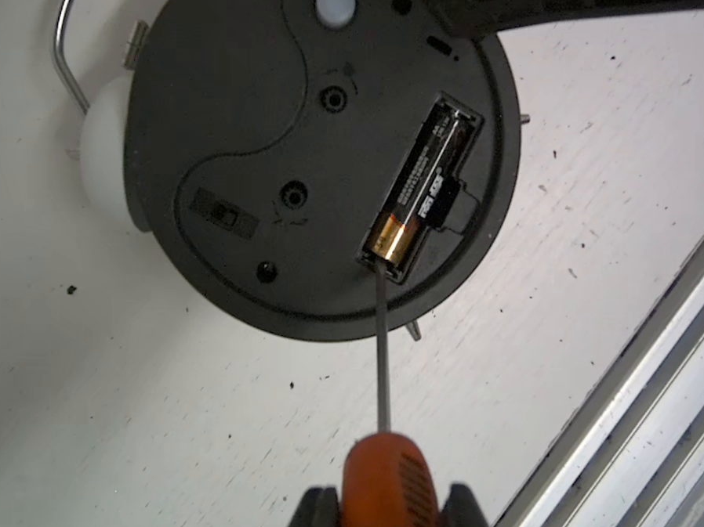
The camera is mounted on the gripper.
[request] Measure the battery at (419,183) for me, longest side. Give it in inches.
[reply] 2.0 inches.
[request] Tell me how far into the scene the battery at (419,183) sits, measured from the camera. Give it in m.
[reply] 0.155 metres.
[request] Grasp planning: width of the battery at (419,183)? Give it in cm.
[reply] 1.8 centimetres.
